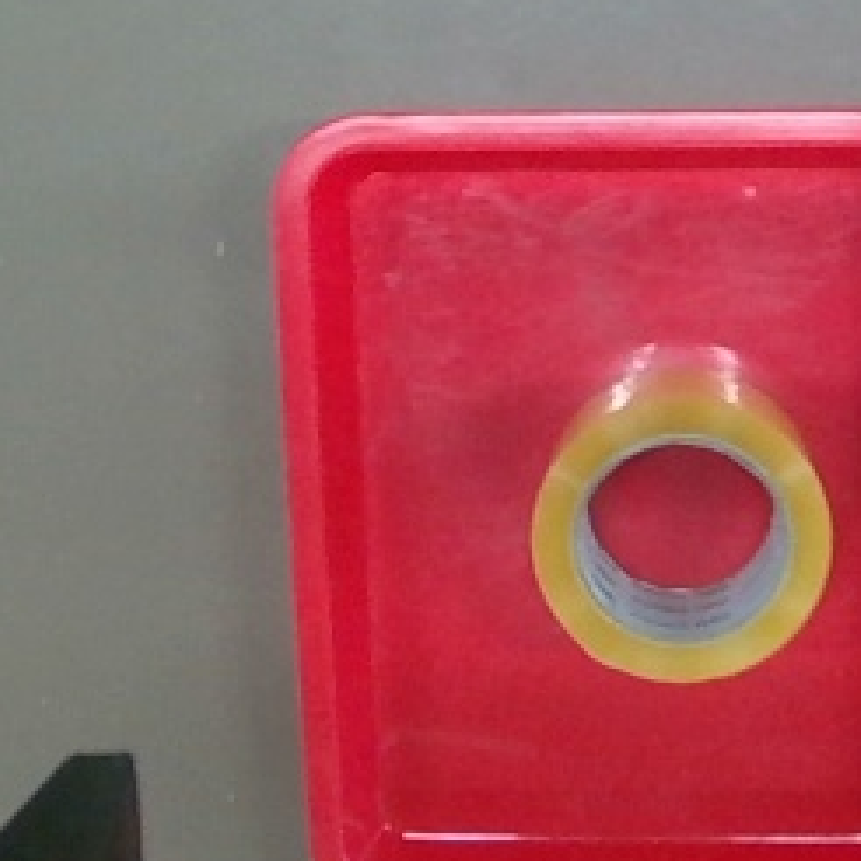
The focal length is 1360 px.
In a list sorted by decreasing x-coordinate, would an object exactly at the image centre come before or after the tape?

after

With sorted(objs, key=lambda o: -o.x), would the tape appear after or before a detection at the image's centre column?

before

